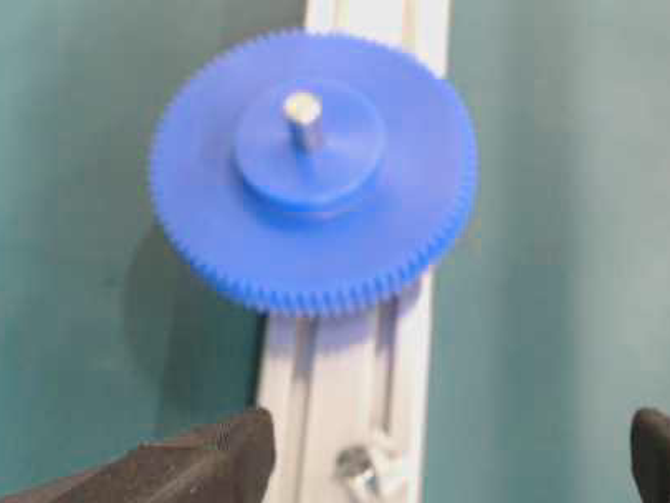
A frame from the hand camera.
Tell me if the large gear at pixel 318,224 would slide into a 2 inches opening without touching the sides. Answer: no
